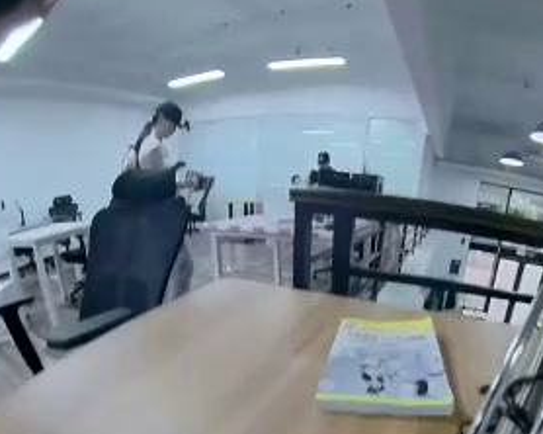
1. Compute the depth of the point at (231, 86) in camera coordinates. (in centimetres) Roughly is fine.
636 centimetres or so.
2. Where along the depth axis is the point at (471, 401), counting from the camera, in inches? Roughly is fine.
About 12 inches.
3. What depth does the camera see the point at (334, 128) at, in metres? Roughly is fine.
Roughly 5.63 metres from the viewpoint.
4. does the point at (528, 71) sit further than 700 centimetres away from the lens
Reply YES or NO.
NO.
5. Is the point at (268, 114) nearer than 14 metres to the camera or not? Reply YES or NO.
YES.
